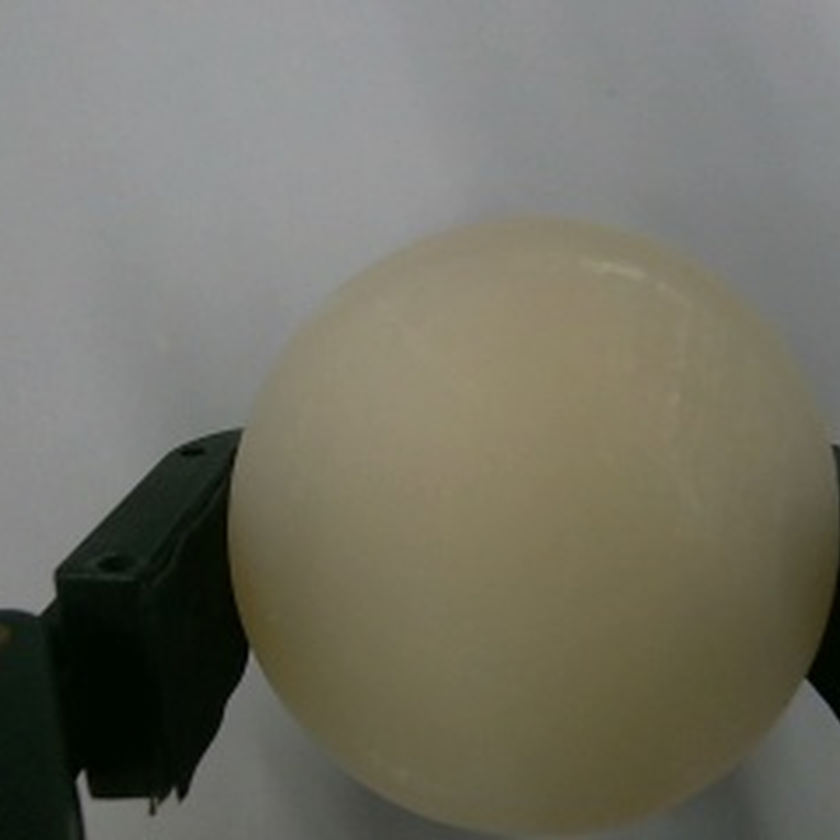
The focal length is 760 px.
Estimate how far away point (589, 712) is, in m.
0.07
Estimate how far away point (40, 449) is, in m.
0.11
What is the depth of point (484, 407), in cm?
6.9
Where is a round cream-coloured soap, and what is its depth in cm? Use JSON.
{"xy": [537, 495], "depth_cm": 6.9}
